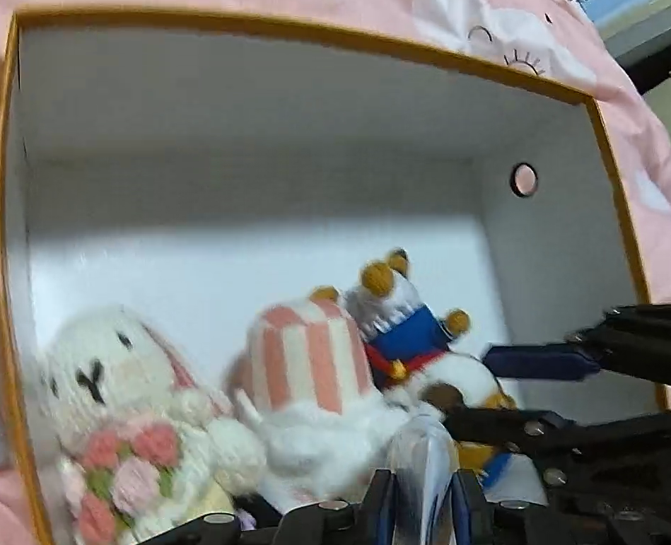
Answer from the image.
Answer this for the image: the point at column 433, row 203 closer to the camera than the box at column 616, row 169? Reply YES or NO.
NO
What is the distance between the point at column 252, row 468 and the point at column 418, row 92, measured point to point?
about 18.7 cm
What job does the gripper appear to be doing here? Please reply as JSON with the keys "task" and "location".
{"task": "handling plush toys", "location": "an open box"}
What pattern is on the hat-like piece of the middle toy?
It has pink and white vertical stripes.
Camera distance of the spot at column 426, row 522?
about 11.4 cm
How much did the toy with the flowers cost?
Can't tell from the photo.
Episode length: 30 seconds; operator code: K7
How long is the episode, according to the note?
30 seconds
